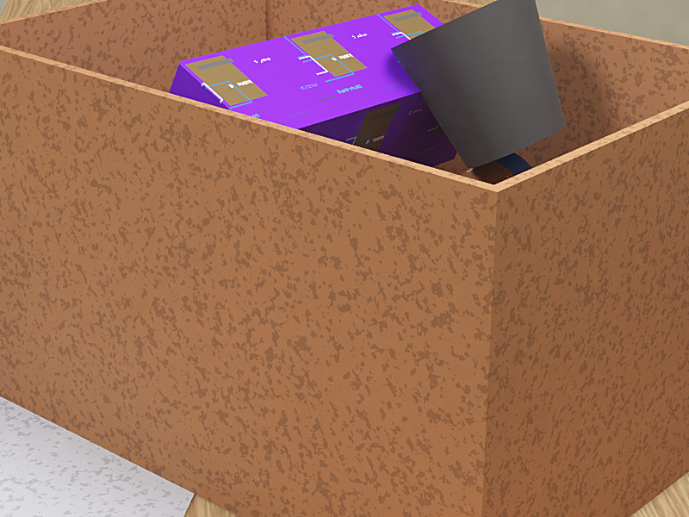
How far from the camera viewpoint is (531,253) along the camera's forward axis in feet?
2.215

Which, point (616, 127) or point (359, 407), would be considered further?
point (616, 127)

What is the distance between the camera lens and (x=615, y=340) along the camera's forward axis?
0.757m

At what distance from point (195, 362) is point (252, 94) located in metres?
0.141

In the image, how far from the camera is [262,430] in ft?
2.580

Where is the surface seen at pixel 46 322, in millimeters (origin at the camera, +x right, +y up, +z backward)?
(-170, -37, -886)

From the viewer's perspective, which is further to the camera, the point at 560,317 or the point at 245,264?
the point at 245,264

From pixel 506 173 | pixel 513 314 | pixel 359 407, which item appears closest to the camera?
pixel 513 314

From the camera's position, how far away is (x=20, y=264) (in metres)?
0.886

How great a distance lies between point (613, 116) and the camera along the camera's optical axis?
0.896m

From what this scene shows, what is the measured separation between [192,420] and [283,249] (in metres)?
0.134

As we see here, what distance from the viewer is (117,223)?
81.6 centimetres

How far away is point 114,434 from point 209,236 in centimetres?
16.3

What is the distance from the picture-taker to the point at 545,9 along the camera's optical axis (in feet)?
10.732

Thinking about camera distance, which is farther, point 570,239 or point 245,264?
point 245,264

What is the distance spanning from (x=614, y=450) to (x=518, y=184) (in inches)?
7.72

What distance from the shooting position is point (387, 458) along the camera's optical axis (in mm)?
731

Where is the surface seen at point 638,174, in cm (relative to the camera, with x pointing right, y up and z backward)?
(13.8, 3.9, -73.0)

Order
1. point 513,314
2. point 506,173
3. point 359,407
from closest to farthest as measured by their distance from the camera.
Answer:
point 513,314 < point 359,407 < point 506,173

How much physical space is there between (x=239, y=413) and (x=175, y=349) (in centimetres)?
5.1

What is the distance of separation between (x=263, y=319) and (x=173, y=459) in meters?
0.126

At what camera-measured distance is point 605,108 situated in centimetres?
89.9

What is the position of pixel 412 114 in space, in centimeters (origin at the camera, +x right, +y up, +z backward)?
(3.7, 8.0, -86.3)
